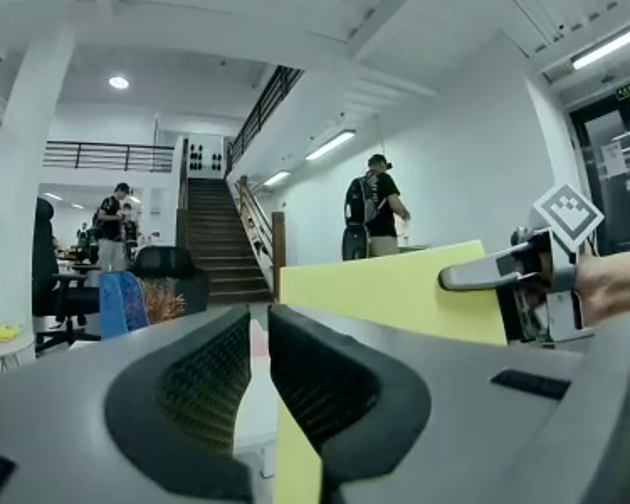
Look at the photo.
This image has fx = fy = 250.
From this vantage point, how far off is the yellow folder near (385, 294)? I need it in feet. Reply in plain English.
The range from the camera to the yellow folder near (385, 294) is 0.9 feet.
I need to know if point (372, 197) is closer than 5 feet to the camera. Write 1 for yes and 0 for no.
0
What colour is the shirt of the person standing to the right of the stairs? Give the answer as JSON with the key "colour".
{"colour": "black"}
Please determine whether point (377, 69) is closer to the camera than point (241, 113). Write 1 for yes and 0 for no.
1
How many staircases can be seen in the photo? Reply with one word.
One
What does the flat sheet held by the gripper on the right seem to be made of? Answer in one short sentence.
It seems to be made of paper or thin card.
